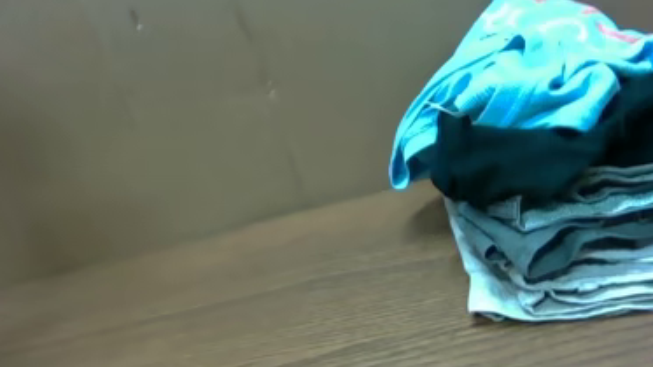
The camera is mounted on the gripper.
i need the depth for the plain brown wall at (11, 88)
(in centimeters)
59.8 cm

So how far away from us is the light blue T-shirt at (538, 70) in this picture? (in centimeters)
36.9 cm

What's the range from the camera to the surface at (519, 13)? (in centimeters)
50.3 cm

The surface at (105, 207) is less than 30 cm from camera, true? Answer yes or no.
no

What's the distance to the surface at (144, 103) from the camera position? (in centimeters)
60.5 cm

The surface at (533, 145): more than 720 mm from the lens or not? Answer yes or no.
no

